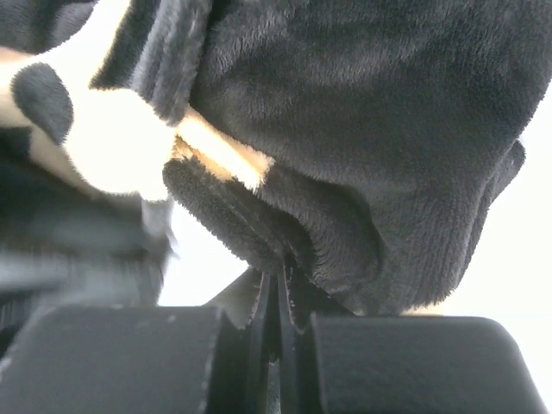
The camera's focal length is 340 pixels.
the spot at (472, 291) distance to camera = 21.2 centimetres
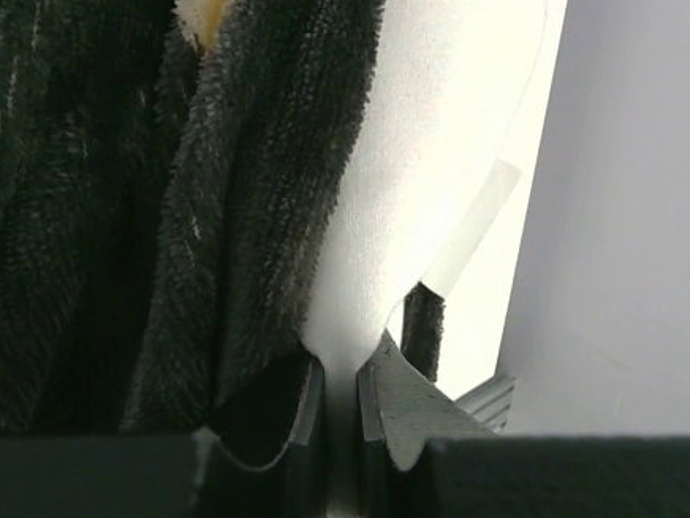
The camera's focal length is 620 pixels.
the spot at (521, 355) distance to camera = 85.2 centimetres
